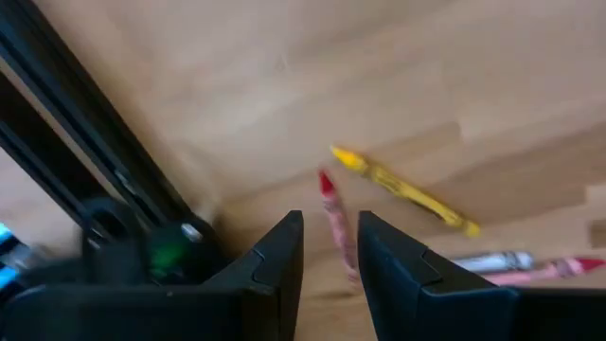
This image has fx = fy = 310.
Prompt: What's the camera depth reading for the point at (86, 158), in centimeters? Round it.
Response: 20 centimetres

Prompt: How far off is the point at (546, 284) from whoever took this picture, in centimeters? Round it.
Response: 18 centimetres

Prompt: Can you estimate how far the point at (466, 18) is from the point at (340, 175), in centimeters? Round it.
Response: 9 centimetres

Prompt: Out of the point at (466, 18) and the point at (340, 175), which is closer in?
Response: The point at (466, 18)

Prompt: the point at (383, 289) further than 3.6 centimetres from cam
Response: Yes

Prompt: Distance of the point at (296, 327) from the lens, in centimeters? Round it.
Response: 26 centimetres

